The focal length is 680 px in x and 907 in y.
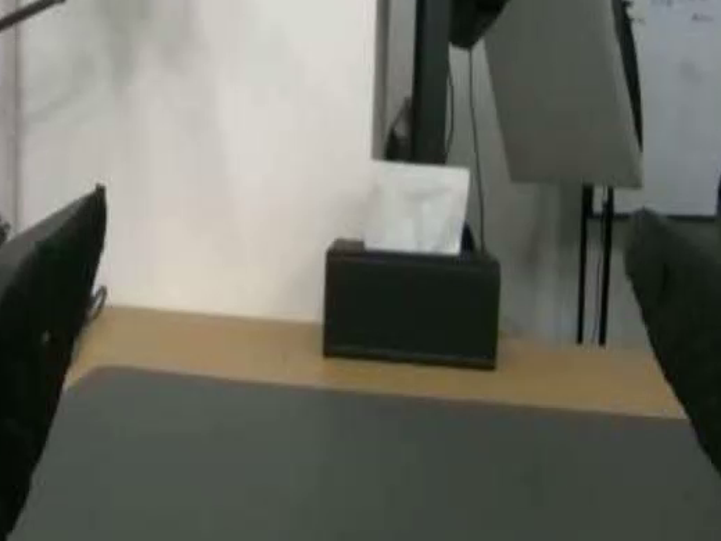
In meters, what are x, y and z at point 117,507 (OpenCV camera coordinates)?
(-0.161, 0.116, 0.435)

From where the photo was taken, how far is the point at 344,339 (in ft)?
2.587

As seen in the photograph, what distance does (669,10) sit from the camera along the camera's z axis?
273.5 centimetres

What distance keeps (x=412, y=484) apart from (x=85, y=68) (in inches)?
28.04

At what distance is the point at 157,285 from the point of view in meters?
0.968

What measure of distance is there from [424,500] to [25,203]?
2.485 feet

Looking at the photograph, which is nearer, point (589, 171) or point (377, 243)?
point (377, 243)

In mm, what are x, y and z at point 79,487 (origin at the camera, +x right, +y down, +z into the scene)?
(-193, 112, 452)

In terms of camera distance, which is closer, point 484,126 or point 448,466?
point 448,466

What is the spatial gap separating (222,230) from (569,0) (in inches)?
50.37

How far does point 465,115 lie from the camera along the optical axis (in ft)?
10.192

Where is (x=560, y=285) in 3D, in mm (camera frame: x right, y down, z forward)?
(898, 48, 3149)

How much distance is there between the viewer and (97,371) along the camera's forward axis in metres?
0.674

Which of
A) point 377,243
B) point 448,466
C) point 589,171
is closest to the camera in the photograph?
point 448,466

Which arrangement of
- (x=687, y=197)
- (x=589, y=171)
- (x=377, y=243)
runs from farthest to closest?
1. (x=687, y=197)
2. (x=589, y=171)
3. (x=377, y=243)

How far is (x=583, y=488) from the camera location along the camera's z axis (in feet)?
1.692

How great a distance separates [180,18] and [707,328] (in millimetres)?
925

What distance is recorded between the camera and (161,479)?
1.562 ft

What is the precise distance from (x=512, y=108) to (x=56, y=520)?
1936mm

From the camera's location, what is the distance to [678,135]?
109.53 inches

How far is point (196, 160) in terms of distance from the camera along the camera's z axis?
3.120 ft

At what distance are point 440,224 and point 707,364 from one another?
739 millimetres

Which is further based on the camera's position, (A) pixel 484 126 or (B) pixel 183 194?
(A) pixel 484 126
